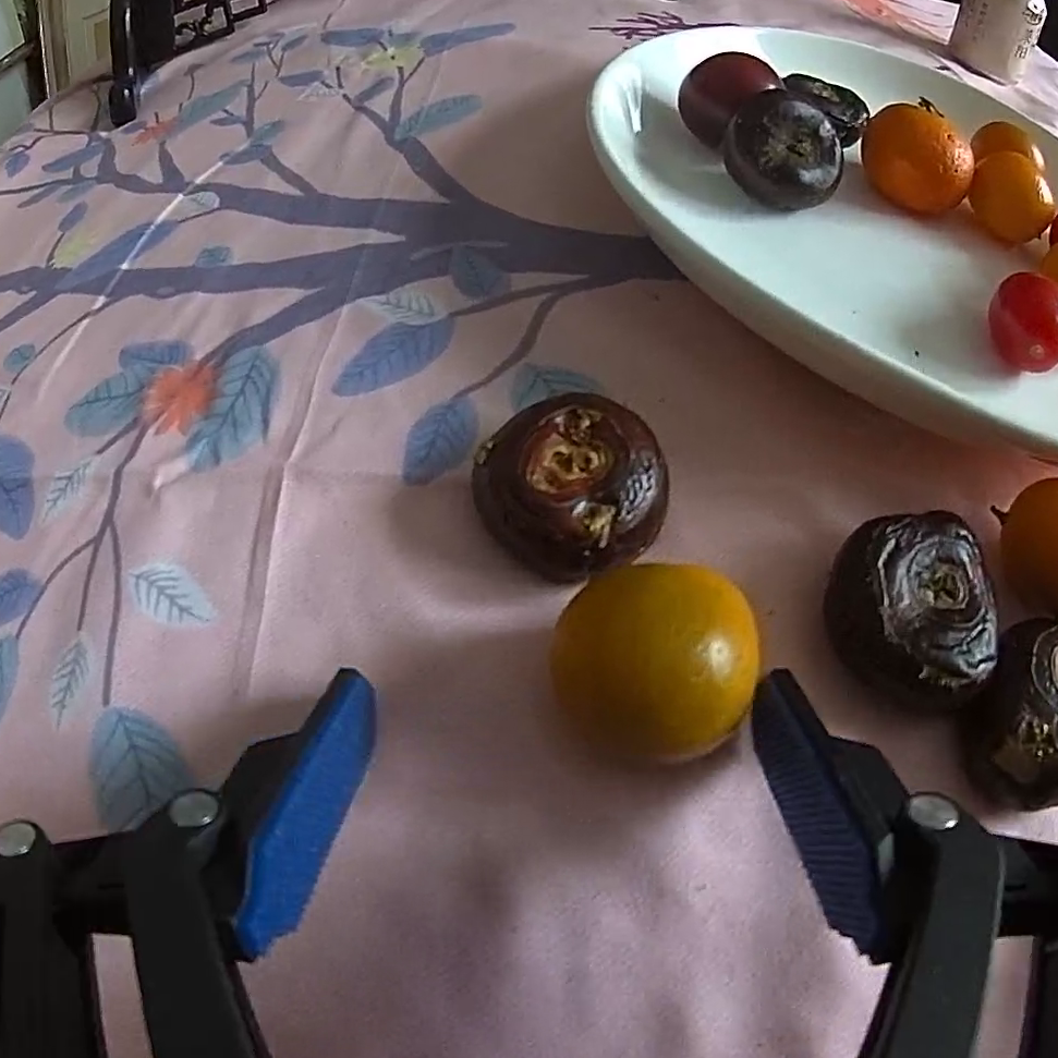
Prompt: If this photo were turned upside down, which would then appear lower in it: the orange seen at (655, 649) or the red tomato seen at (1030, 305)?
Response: The red tomato.

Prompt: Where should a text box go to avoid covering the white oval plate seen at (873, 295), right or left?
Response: Left.

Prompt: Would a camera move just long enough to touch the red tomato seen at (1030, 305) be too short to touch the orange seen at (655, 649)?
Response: No.

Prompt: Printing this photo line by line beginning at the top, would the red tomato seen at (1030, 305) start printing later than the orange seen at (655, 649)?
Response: No.

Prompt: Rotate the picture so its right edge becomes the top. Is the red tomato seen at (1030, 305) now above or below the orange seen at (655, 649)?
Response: Above.

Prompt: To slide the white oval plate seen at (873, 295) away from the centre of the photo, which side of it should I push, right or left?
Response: Left.

